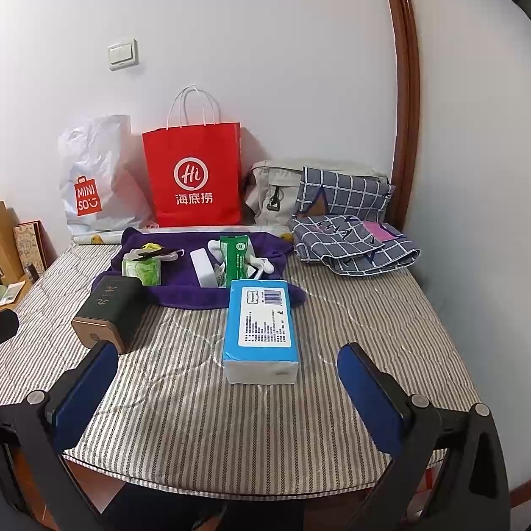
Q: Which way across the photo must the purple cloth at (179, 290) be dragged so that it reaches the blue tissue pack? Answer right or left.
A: Right.
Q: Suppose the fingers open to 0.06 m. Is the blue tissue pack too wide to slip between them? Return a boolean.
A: True
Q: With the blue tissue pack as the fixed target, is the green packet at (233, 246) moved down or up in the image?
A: Down.
